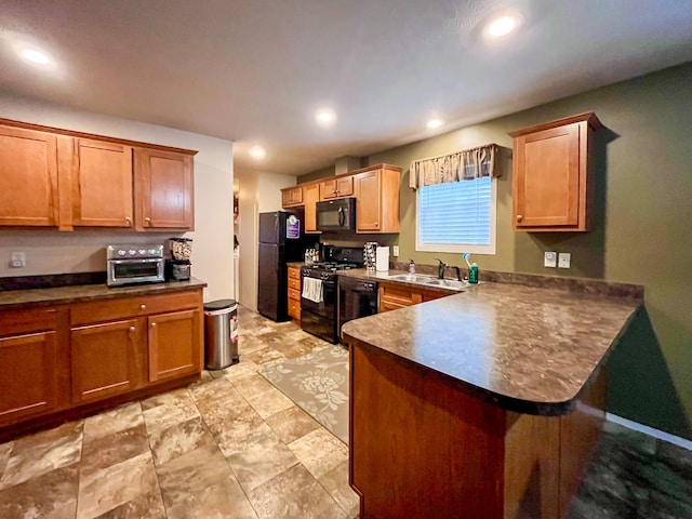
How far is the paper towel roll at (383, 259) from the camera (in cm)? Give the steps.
Edges: (382, 246), (382, 272)
Physical span ≈ 34.3 cm
Span in pixels = 272 - 246 = 26 px
Focal length ≈ 300 px
Distance from the camera = focal length * physical span / span in pixels = 300 * 34.3 / 26 = 395.8 cm
